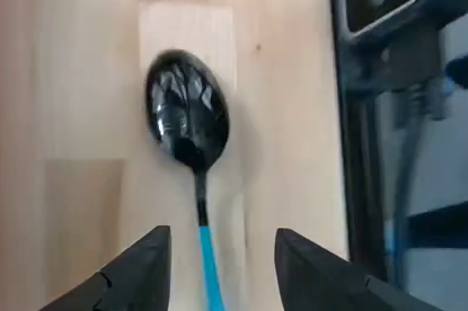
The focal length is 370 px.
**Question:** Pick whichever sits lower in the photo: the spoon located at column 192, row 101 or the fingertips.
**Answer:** The fingertips

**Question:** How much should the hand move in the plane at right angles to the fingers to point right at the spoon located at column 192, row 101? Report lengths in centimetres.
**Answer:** Left: 1.2 centimetres and up: 3.3 centimetres

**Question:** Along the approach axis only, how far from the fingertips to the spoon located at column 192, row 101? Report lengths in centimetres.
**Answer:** 7.3 centimetres

